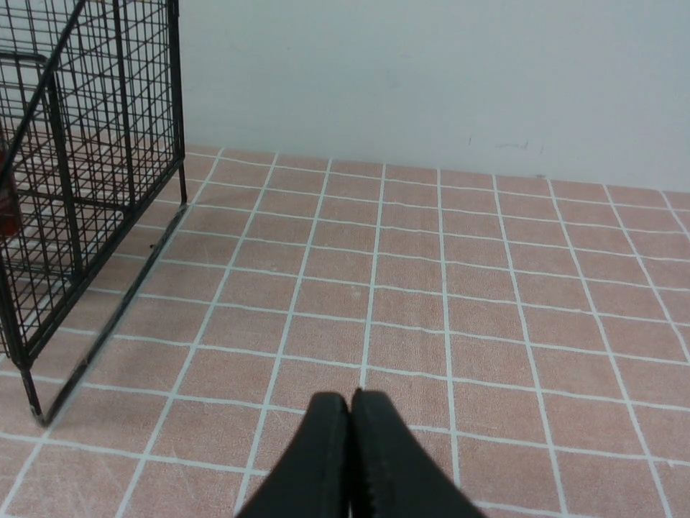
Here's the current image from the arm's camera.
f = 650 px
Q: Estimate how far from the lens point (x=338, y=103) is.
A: 62.3 centimeters.
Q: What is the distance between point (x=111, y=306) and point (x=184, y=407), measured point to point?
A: 10.5 centimeters.
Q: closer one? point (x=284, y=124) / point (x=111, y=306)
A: Point (x=111, y=306).
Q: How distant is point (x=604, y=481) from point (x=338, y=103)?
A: 41.2 centimeters.
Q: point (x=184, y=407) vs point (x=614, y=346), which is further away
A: Point (x=614, y=346).
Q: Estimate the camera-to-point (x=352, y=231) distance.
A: 51.9 centimeters.
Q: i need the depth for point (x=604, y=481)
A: 33.3 centimeters.
